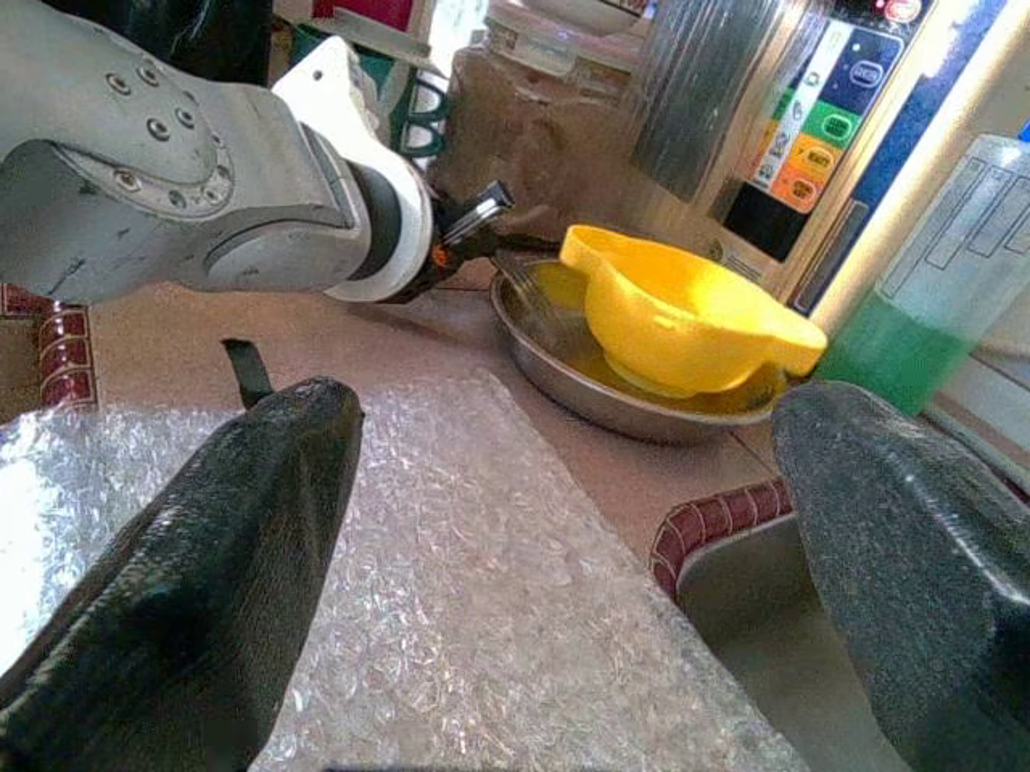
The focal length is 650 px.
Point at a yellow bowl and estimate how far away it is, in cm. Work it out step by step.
Pixel: (681, 325)
Endpoints: (586, 294), (812, 369)
Span in pixels = √((812 - 586)² + (369 - 294)²) = 238 px
True span ≈ 11.8 cm
Depth = focal length · true span / span in pixels = 650 · 11.8 / 238 = 32.2 cm
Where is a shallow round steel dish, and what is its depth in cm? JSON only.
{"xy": [573, 377], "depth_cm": 28.2}
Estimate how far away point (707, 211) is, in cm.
43.3
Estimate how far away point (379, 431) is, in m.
0.24
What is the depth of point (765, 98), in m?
0.39
